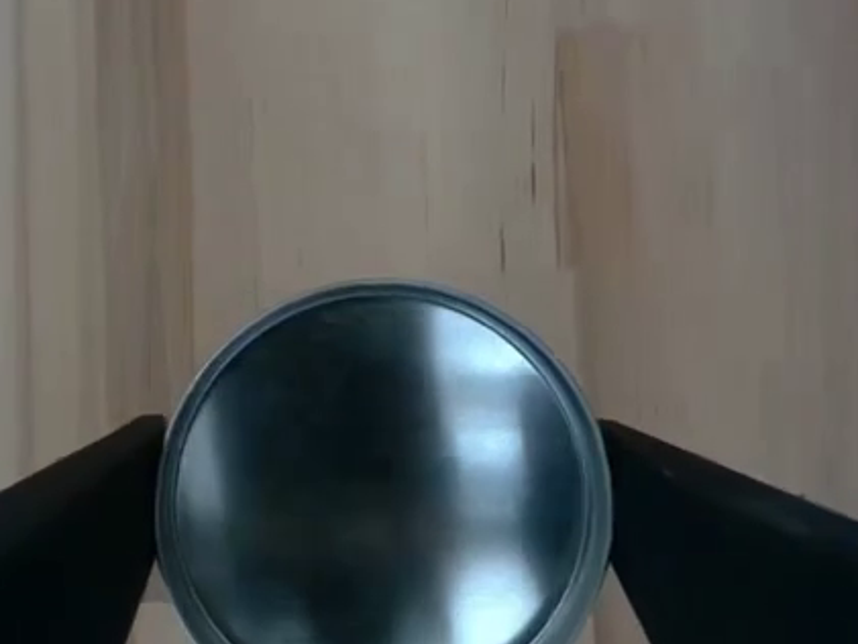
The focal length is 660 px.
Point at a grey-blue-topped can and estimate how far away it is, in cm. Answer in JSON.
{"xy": [388, 486], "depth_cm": 9.8}
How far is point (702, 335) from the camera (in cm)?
18.9
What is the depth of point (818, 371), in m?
0.189
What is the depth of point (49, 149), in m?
0.189
